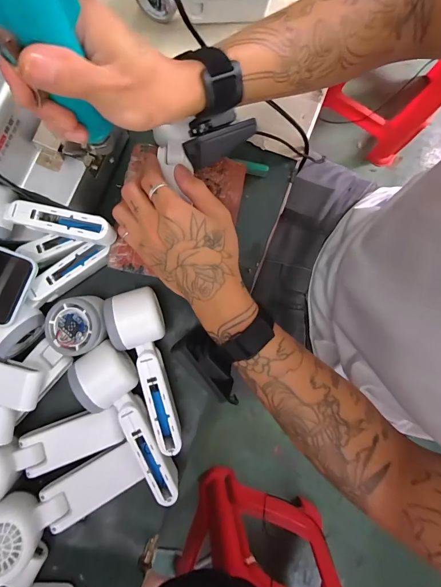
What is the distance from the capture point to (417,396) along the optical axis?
1.074 feet

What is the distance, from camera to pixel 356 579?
1.218 meters

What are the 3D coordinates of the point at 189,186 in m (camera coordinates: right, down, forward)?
(-0.033, -0.108, 0.314)

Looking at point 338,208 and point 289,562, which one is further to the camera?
point 289,562

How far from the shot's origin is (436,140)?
118.9 centimetres

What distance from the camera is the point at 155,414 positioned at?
0.352 meters

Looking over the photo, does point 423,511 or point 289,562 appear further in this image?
point 289,562

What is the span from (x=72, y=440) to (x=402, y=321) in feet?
1.157

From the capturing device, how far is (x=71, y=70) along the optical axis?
0.533 ft

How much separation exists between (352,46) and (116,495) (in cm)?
47.5

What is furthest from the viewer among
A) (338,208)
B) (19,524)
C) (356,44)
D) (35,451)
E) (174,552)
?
(174,552)

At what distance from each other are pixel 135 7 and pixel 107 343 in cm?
43.1

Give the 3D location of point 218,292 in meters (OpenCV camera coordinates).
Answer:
(-0.005, -0.005, 0.309)

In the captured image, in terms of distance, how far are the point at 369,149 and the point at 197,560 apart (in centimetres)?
138.0

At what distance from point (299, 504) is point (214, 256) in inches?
39.71

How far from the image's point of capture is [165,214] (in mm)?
287

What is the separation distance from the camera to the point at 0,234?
0.314 m

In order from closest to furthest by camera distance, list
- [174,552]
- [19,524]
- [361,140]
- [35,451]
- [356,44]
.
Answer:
1. [356,44]
2. [19,524]
3. [35,451]
4. [174,552]
5. [361,140]

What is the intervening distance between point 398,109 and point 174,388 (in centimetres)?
104.3

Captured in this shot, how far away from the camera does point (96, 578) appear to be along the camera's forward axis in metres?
0.386

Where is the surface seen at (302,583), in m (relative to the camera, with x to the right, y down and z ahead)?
(0.207, 0.775, 1.059)

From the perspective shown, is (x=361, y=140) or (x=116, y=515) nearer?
(x=116, y=515)

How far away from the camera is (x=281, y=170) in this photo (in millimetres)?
400
